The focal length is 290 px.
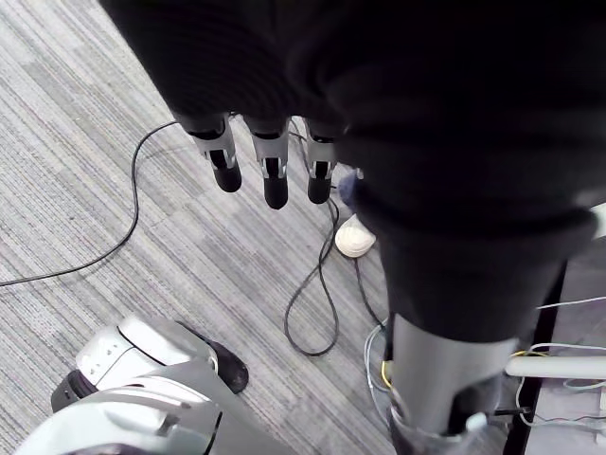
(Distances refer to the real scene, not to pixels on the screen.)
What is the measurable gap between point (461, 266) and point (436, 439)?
90 mm

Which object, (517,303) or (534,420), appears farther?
(534,420)

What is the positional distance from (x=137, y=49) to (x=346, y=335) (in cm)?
69.2

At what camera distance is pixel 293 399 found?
60.0 cm

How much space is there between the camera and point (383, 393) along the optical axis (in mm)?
684

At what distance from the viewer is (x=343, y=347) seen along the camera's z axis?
0.684 metres

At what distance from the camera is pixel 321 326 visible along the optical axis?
68.0 centimetres

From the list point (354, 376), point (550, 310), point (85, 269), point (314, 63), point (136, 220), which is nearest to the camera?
point (314, 63)

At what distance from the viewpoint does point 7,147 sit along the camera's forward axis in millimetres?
529

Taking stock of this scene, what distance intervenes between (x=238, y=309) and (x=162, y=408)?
45.4cm

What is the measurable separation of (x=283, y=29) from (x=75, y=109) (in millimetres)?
762

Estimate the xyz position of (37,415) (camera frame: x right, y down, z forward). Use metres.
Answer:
(-0.419, 0.274, 0.428)

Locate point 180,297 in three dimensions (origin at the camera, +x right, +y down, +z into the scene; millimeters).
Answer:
(-262, 122, 576)

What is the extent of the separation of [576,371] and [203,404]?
2.943 ft

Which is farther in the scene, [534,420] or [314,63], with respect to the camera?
[534,420]

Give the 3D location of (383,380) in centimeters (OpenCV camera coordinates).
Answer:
(17.8, 34.9, 69.4)

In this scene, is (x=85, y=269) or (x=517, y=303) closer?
(x=517, y=303)

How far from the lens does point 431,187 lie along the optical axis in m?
0.070

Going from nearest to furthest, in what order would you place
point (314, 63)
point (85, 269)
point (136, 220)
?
1. point (314, 63)
2. point (85, 269)
3. point (136, 220)

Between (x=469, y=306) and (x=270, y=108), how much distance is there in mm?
90

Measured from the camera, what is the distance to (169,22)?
75 millimetres

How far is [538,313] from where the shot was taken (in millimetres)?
996

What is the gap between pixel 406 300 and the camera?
0.094 metres
